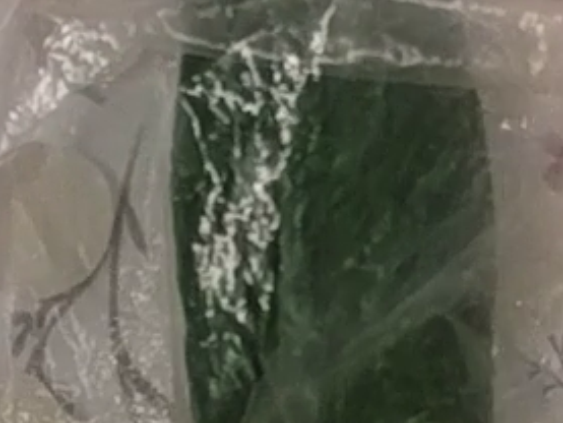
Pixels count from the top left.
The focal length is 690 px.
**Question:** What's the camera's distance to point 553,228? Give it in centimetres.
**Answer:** 11.2cm

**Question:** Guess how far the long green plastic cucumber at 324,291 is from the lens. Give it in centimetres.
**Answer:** 8.8cm

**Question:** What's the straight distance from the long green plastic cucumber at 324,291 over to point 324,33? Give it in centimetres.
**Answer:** 4.1cm

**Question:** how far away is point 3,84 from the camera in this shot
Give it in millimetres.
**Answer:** 137mm

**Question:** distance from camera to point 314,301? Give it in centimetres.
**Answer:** 8.8cm

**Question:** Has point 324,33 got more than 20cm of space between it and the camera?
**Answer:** No

